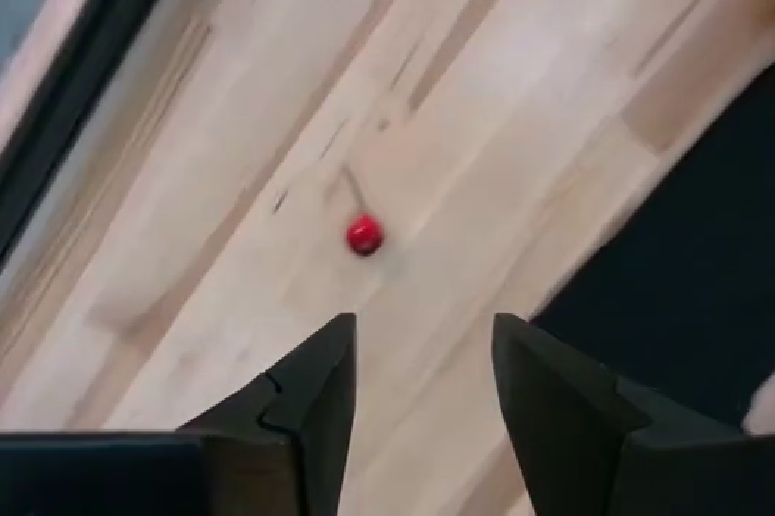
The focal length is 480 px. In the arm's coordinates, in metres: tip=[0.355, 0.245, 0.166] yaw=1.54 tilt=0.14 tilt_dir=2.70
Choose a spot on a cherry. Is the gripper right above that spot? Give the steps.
Cherry: pixel (365, 235)
Going straight down, the gripper lands at: (391, 223)
Gap right in the image ~ -0.016 m
Gap up in the image ~ -0.005 m
Image right, in the arm's axes = (cos(yaw), sin(yaw)) = (cos(1.54), sin(1.54)) = (0.031, 1.000)
Image up, in the arm's axes = (-sin(yaw), cos(yaw)) = (-1.000, 0.031)
Move = gap right * image right + gap up * image up = -0.016 * (0.031, 1.000) + (-0.005) * (-1.000, 0.031) = (0.005, -0.016) m
Goal = tip + move = (0.355, 0.245) + (0.005, -0.016) = (0.360, 0.229) m
Length of the move = sqrt(0.005**2 + (-0.016)**2) = 0.017 m
Lined up (within 0.02 m)? 0.017 < 0.02, so yes
